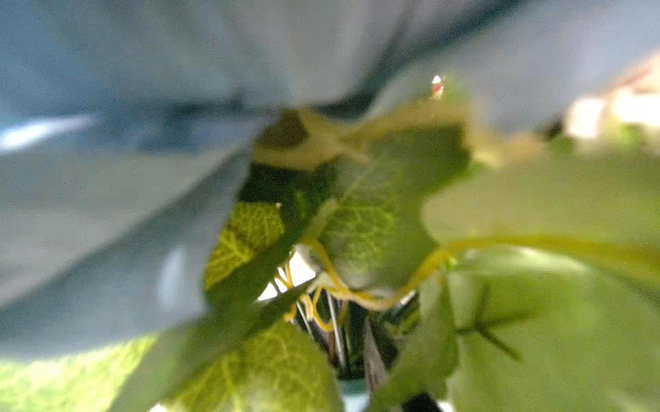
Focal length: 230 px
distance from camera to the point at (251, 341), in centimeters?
~6.8 cm
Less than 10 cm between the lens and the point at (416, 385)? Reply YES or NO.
YES
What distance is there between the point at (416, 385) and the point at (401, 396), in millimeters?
~5 mm
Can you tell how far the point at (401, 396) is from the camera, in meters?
~0.063 m
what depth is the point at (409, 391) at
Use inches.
~2.5 in
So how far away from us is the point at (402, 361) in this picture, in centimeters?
~7.0 cm
